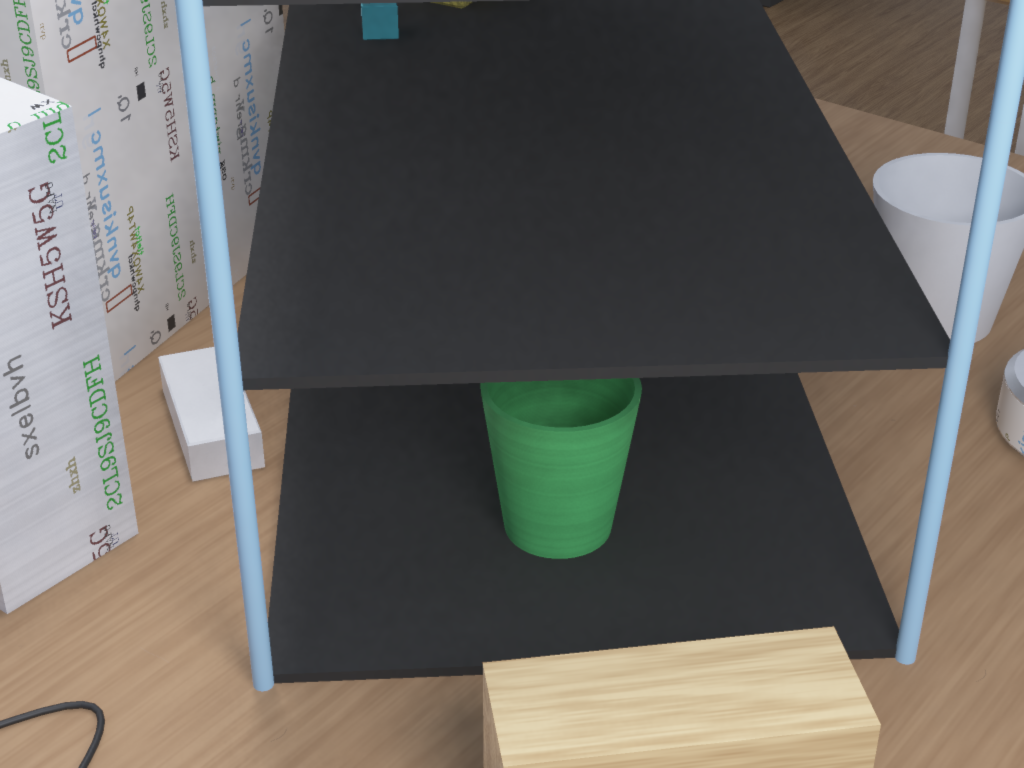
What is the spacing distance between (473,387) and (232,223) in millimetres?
189

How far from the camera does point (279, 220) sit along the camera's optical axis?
0.69 m

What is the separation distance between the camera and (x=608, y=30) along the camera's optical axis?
878mm

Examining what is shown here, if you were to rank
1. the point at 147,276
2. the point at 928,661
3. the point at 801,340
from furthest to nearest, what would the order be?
the point at 147,276, the point at 928,661, the point at 801,340

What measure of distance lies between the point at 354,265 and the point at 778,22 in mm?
2860

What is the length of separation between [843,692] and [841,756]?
0.02m

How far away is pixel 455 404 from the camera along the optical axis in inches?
32.56

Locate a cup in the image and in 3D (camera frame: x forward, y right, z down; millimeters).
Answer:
(560, 465), at (684, 21, 35)

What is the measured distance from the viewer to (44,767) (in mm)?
622

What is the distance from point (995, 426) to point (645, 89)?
0.813 feet

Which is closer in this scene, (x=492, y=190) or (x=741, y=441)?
(x=492, y=190)

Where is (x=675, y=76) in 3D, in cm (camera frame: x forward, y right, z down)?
(82.2, 8.4, -15.8)

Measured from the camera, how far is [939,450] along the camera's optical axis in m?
0.61

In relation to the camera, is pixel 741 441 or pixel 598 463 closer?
pixel 598 463

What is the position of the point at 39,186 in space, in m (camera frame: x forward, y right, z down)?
(0.630, -0.185, -0.078)

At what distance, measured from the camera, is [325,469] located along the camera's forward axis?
0.78 meters

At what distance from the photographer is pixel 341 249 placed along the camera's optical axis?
664 millimetres

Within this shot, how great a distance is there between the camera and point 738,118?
778 millimetres
